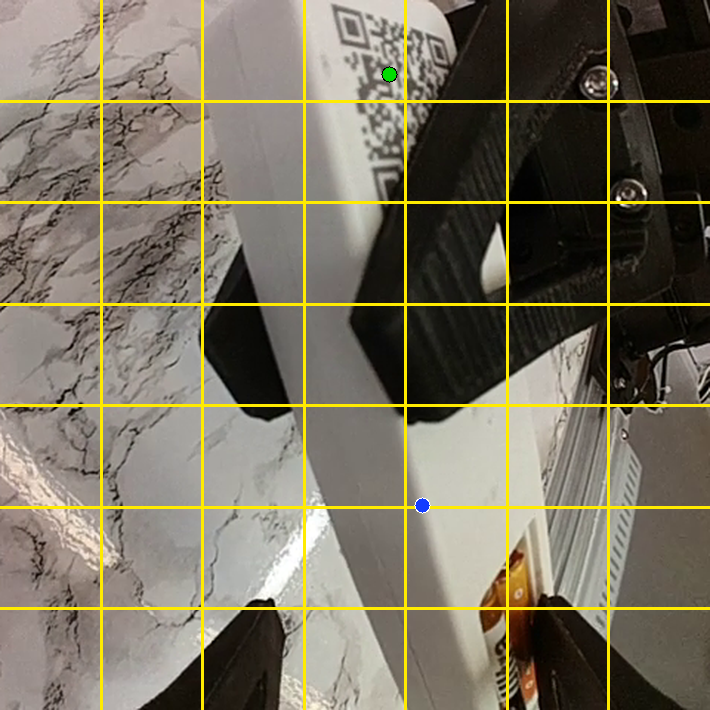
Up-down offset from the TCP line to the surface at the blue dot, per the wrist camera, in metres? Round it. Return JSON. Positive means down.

{"down_m": -0.05}

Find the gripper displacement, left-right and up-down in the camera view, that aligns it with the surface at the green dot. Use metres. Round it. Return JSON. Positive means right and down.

{"right_m": 0.00, "down_m": -0.10}

